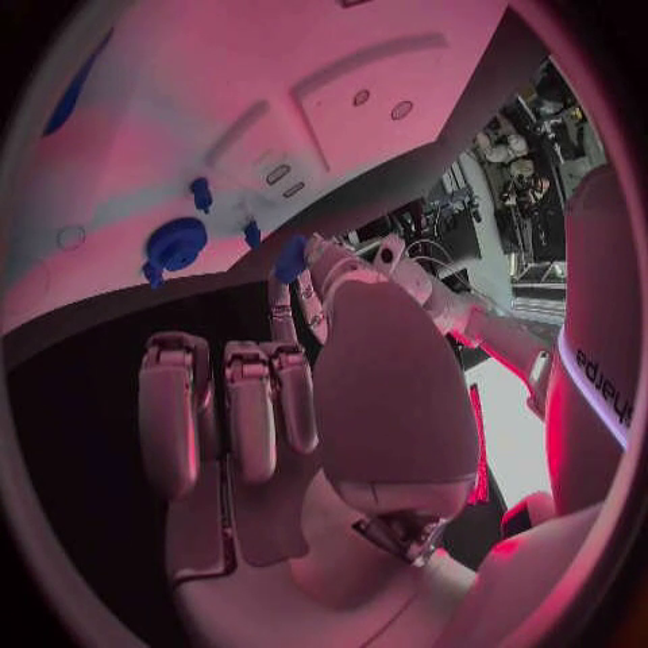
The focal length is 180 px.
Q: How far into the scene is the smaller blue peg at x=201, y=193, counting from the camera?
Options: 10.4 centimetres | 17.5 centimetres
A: 10.4 centimetres
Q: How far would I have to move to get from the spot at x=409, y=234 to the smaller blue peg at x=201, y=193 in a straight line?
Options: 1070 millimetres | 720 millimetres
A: 720 millimetres
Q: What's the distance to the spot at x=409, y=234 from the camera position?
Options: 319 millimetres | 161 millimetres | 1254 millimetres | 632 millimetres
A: 632 millimetres
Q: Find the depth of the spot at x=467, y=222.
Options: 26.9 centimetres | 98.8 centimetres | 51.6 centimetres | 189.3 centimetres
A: 98.8 centimetres
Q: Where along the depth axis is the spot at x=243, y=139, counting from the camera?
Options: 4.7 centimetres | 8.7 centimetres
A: 8.7 centimetres
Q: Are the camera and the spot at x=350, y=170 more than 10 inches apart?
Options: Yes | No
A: No
